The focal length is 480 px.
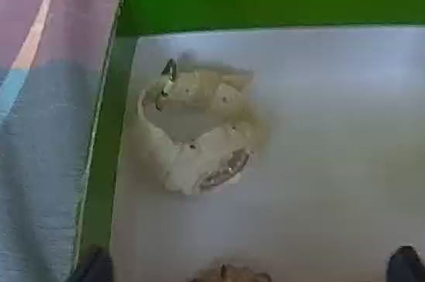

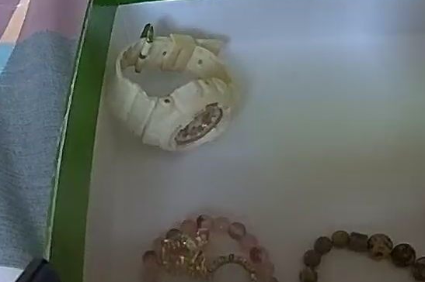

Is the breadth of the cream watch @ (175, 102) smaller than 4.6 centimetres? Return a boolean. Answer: false
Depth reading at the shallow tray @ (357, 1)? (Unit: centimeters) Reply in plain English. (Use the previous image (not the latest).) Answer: The shallow tray @ (357, 1) sits about 24.0 centimetres away.
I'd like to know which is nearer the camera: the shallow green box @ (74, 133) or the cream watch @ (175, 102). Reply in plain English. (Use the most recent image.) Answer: The shallow green box, I think.
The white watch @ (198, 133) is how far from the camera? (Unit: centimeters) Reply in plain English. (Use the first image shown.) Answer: Close to 21.4 centimetres.
